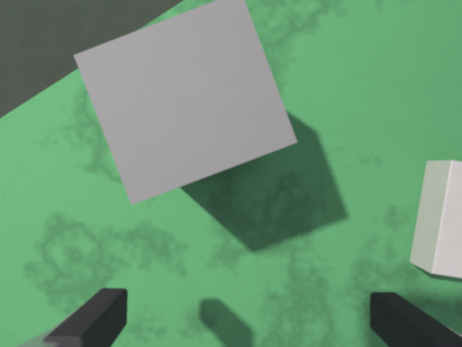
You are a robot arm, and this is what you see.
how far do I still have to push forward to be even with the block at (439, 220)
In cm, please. 4 centimeters in the pointing direction.
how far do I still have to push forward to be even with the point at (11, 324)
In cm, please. 7 centimeters in the pointing direction.
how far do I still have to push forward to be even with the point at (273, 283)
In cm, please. 6 centimeters in the pointing direction.
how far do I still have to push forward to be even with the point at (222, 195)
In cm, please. 6 centimeters in the pointing direction.
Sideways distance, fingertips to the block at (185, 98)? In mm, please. Looks like 22 millimeters to the left.
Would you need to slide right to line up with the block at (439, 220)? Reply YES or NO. YES
